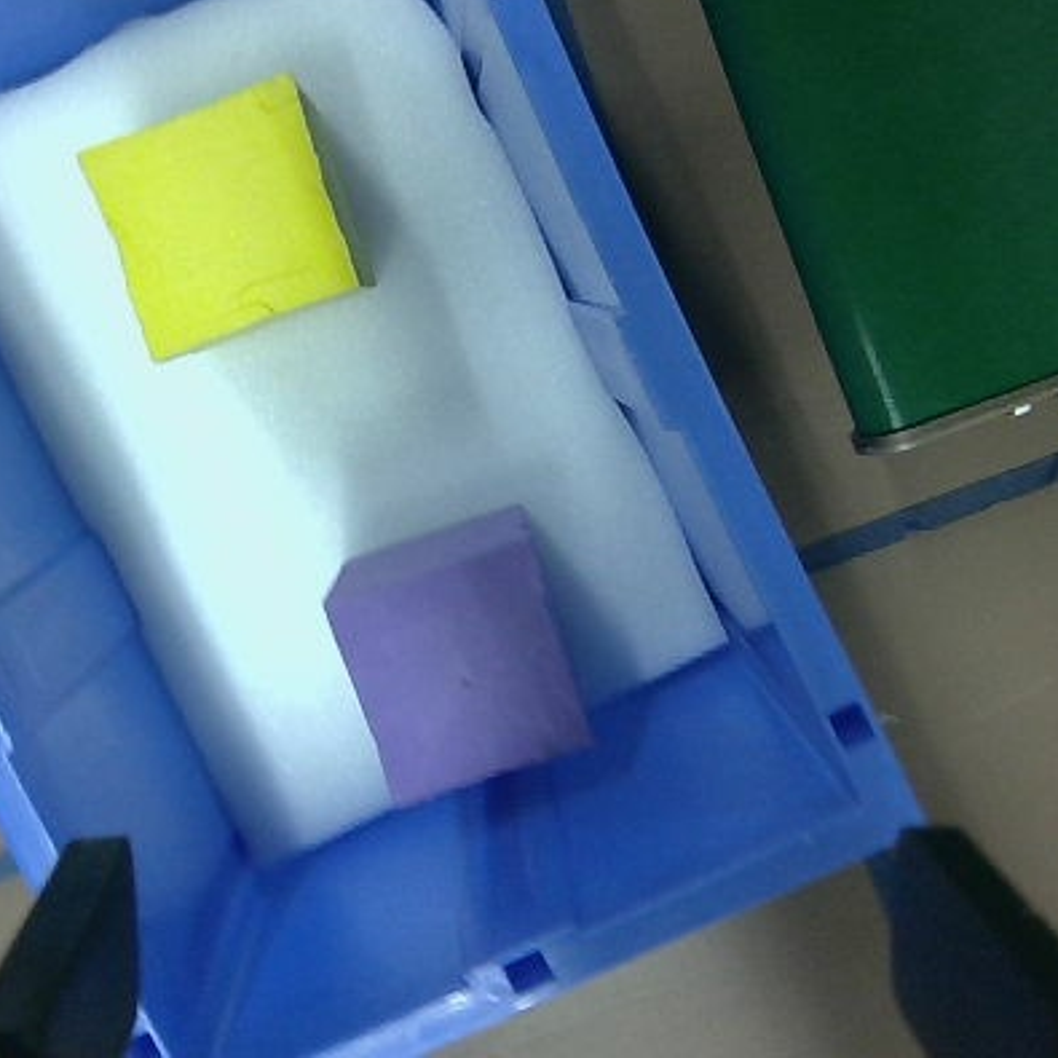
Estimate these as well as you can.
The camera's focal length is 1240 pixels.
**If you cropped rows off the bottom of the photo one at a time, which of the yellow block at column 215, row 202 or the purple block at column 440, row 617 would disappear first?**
the purple block

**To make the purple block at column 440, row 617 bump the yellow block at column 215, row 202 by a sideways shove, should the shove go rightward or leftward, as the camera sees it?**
leftward

